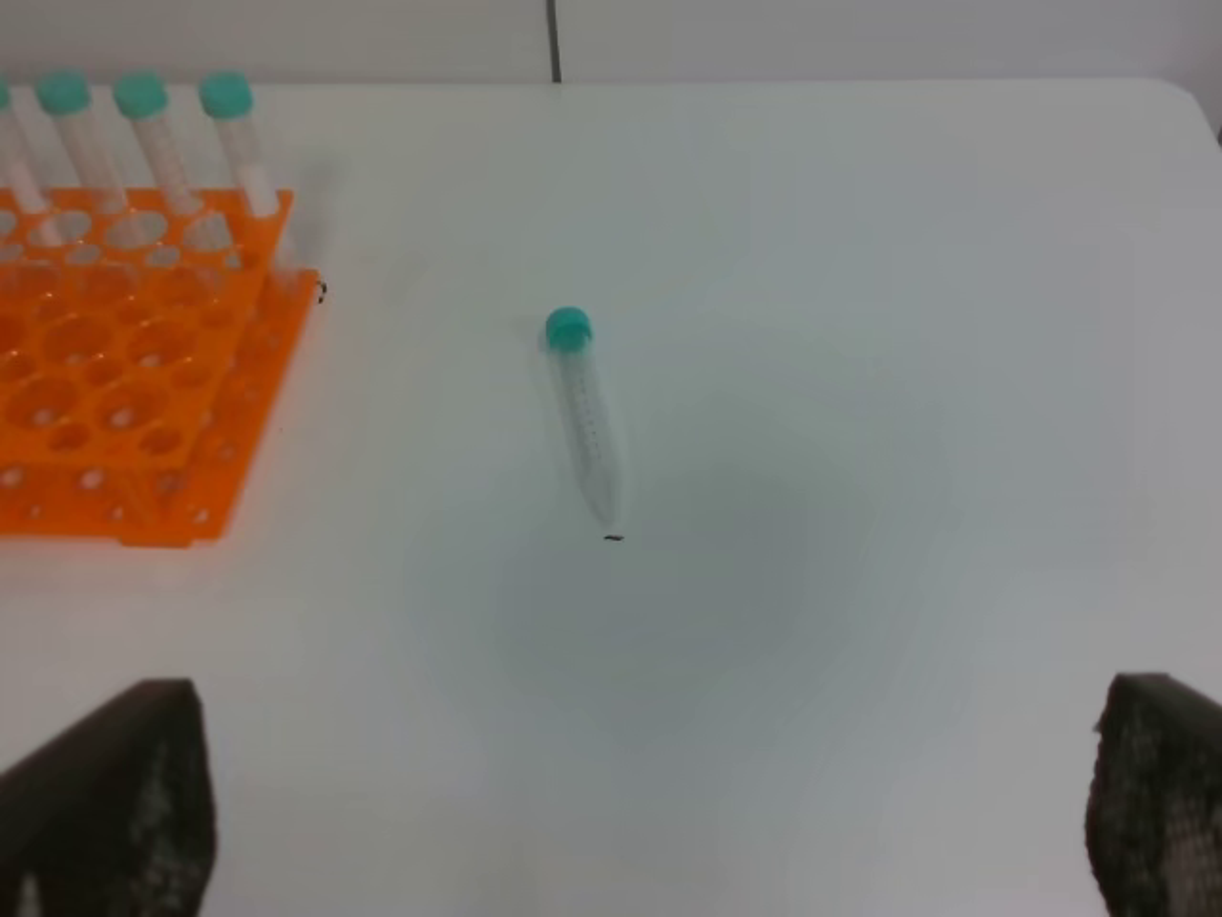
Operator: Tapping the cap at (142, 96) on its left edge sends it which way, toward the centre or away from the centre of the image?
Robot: toward the centre
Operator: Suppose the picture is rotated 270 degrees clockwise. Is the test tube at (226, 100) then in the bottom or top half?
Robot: bottom
